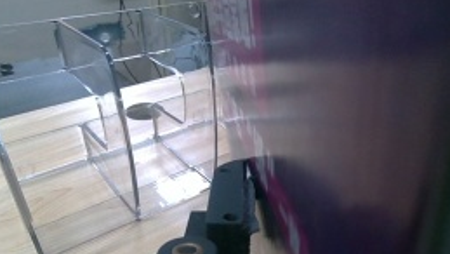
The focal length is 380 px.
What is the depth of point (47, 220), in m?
0.323
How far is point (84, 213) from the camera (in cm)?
33.1
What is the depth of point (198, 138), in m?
0.442
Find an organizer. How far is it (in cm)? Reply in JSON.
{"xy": [91, 84], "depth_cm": 30.3}
